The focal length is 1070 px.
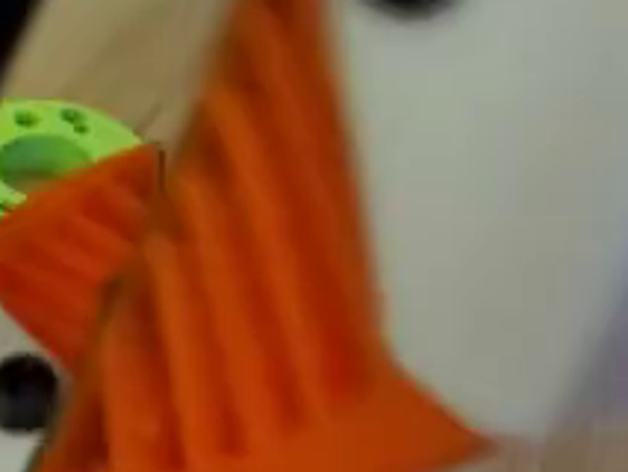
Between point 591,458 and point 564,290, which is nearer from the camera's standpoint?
point 564,290

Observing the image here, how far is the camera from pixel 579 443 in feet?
1.286

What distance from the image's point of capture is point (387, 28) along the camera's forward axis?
0.291 ft

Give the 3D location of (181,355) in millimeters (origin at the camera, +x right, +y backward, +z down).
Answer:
(-15, -118, 13)

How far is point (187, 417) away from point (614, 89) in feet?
0.202

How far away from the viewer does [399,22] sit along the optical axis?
0.289 ft

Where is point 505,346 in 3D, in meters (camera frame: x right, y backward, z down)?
(0.014, -0.087, 0.008)

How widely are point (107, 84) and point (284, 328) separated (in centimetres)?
38.9

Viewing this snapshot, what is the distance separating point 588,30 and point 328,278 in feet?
0.123

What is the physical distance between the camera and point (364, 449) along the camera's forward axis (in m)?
0.111

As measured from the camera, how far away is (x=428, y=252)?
0.089 m

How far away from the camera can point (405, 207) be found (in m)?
0.090

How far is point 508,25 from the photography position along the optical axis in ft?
0.271

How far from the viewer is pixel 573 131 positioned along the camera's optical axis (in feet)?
0.265

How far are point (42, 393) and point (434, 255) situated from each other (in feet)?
0.287

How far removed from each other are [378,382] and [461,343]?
1.7 centimetres

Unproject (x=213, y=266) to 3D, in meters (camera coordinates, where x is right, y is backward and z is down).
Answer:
(-0.011, -0.114, 0.003)

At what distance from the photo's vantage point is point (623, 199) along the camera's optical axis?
81 millimetres
